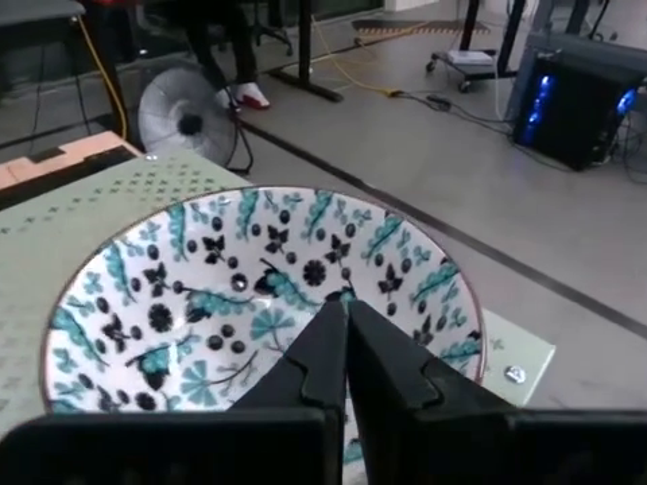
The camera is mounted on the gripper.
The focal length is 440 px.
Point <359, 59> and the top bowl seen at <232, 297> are 4.167 m apart.
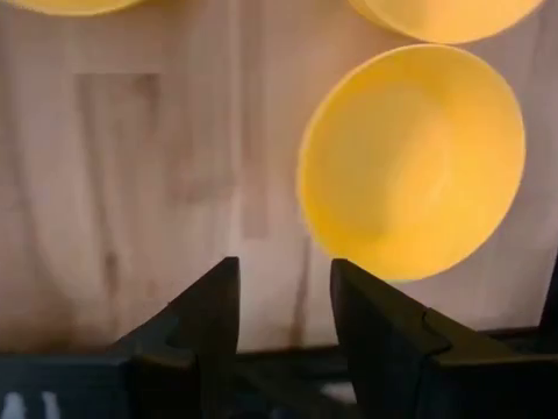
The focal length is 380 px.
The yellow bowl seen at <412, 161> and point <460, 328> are 0.198 m apart.
